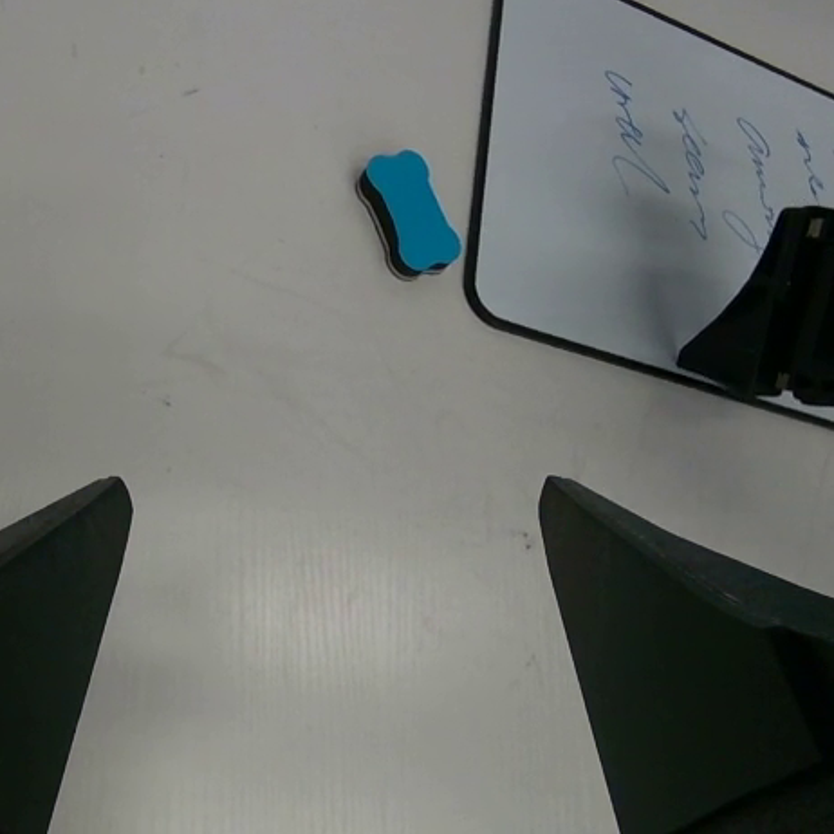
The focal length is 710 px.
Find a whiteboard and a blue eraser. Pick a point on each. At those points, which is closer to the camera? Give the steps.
Whiteboard: at (650, 148), depth ≈ 50.2 cm
Blue eraser: at (421, 246), depth ≈ 40.3 cm
Depths: 40.3 < 50.2
Answer: blue eraser
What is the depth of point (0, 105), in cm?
36.5
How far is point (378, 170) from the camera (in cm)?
40.9
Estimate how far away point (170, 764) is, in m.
0.312
